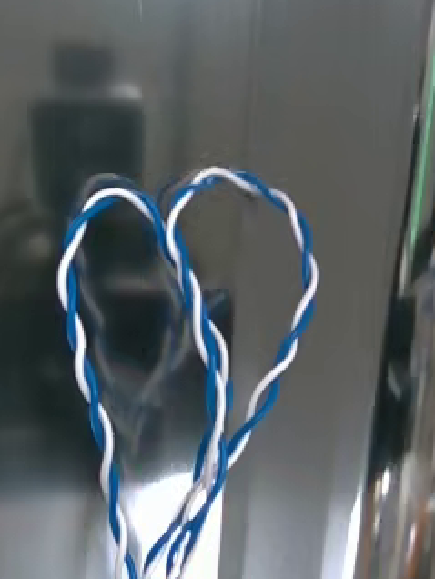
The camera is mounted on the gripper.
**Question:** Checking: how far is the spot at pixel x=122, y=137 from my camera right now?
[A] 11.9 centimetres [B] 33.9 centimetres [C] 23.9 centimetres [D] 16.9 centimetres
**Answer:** [A]

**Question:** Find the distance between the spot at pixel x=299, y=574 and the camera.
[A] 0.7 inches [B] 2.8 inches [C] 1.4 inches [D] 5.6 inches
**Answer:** [D]

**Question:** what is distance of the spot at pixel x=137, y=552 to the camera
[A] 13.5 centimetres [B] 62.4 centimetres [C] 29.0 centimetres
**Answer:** [A]

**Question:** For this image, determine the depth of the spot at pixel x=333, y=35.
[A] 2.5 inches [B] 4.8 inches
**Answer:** [B]

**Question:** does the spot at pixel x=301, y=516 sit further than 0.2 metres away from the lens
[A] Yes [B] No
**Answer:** [B]

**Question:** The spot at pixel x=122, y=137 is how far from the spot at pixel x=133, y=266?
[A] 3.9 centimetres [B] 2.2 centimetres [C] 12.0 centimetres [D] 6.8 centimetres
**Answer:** [B]

